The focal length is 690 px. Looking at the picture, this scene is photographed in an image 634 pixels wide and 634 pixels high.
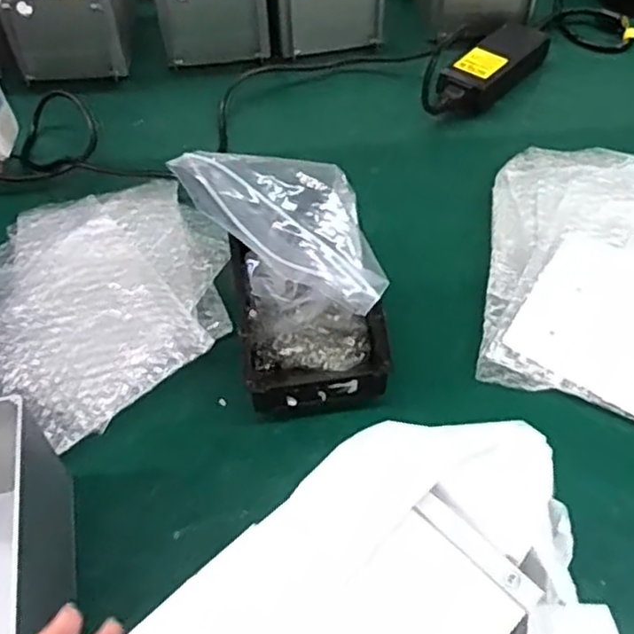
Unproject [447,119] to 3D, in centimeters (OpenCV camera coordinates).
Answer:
(13.6, -20.7, 71.3)

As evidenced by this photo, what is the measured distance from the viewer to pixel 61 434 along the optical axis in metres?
0.488

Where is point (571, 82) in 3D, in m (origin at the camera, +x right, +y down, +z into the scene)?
(0.286, -0.264, 0.767)

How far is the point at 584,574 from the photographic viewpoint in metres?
0.437

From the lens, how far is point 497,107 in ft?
2.404

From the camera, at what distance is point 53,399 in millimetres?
509

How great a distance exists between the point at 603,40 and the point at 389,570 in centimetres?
72.3

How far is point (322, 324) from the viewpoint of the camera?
534 millimetres

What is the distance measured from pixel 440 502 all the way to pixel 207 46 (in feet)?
2.060

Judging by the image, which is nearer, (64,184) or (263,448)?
(263,448)

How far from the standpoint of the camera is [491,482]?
341 mm

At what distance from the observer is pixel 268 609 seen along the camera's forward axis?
0.998ft

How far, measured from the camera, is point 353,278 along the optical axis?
435mm

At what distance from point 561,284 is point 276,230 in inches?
9.40

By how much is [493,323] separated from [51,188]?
428mm

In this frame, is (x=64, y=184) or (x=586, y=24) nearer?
(x=64, y=184)

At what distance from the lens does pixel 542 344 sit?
1.720ft

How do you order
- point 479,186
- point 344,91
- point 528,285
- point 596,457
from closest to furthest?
point 596,457 < point 528,285 < point 479,186 < point 344,91

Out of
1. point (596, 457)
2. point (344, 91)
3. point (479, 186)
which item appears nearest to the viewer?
point (596, 457)

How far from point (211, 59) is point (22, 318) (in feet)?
1.323

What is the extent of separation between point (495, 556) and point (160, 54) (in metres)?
0.677

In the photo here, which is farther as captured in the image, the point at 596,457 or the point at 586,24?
the point at 586,24

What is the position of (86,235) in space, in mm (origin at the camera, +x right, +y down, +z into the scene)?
(-204, -72, 600)
